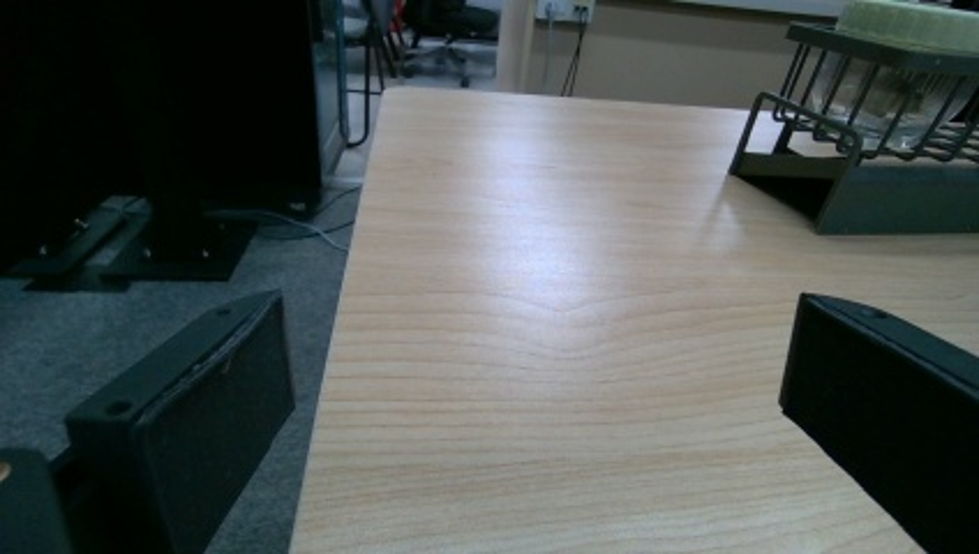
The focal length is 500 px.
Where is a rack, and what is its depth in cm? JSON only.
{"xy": [871, 190], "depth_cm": 28.7}
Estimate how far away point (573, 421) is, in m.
0.167
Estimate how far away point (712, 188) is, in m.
0.348
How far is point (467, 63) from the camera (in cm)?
342.1
